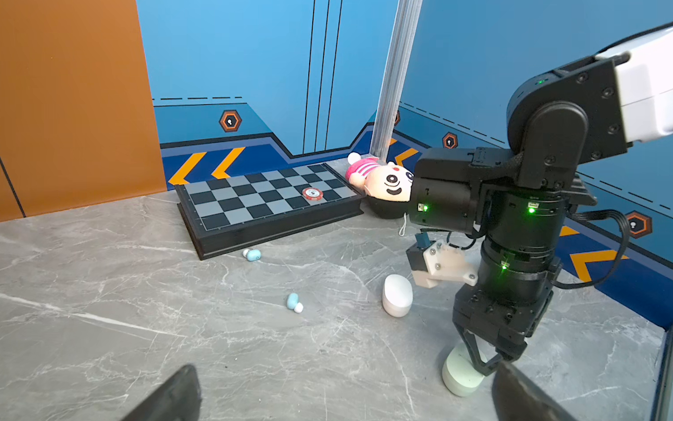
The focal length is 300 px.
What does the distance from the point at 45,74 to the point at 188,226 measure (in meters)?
0.271

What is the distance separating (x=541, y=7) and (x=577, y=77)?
0.517 metres

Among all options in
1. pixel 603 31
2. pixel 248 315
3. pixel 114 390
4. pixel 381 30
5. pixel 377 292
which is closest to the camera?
pixel 114 390

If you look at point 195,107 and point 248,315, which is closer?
point 248,315

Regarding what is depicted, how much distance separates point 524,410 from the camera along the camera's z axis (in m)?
0.080

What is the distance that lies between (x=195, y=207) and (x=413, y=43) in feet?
2.178

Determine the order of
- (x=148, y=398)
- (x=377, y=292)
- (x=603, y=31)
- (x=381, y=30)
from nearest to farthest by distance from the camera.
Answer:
1. (x=148, y=398)
2. (x=377, y=292)
3. (x=603, y=31)
4. (x=381, y=30)

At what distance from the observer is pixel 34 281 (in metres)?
0.384

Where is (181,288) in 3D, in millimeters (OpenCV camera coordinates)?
(-206, 96, 406)

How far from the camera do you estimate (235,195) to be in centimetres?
53.5

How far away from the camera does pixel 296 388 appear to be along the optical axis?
0.320m

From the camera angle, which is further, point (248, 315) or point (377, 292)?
point (377, 292)

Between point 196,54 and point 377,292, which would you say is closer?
point 377,292

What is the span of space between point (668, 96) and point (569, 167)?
6.0 cm

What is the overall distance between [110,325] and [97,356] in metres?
0.037

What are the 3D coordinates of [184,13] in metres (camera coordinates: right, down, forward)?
(-0.252, -0.306, 0.505)

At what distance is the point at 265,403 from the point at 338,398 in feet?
0.245

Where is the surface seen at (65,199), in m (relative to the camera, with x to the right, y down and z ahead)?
(-0.454, -0.017, 0.518)

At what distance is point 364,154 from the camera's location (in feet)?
2.971

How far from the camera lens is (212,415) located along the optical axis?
29.0 cm

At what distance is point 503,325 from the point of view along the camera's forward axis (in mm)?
265

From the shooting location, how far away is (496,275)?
0.877ft

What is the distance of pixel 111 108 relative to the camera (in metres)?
0.499
